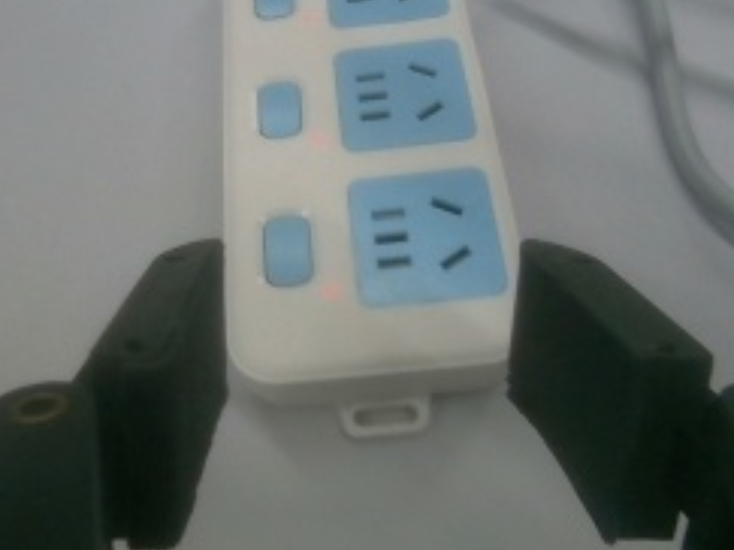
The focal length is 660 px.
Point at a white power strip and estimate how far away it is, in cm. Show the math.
Location: (370, 216)
Opposite edges: (225, 158), (496, 158)
Span in the image = 496 - 225 = 271 px
True span ≈ 7.0 cm
Distance from the camera = focal length · true span / span in the image = 660 · 7.0 / 271 = 17.0 cm
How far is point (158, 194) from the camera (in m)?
0.20
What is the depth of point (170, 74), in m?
0.23
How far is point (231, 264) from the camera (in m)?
0.16
